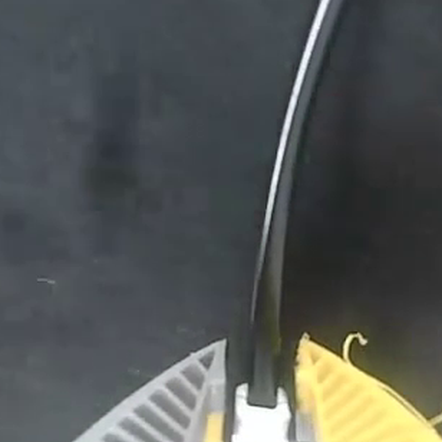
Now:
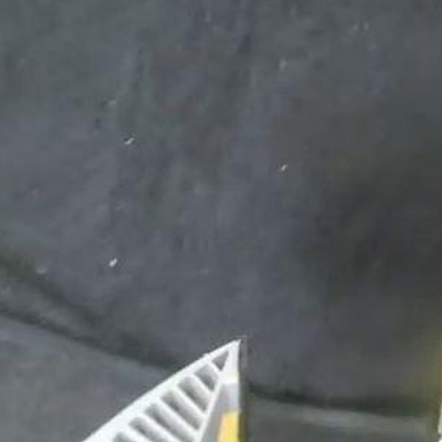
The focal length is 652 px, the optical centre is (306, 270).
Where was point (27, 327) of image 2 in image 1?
hidden
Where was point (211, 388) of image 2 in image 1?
on the gripper
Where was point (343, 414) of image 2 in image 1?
out of view
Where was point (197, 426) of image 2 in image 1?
on the gripper
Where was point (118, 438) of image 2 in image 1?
on the gripper
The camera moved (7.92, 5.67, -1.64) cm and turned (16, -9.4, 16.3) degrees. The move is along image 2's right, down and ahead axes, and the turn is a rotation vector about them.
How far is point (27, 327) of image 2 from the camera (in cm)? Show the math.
Match in image 1: hidden, so can't triangulate
Depth by eye ≈ 15.3 cm
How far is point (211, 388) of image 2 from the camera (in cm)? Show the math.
Match in image 1: it moves with the camera, so can't triangulate
Depth by eye ≈ 11.6 cm
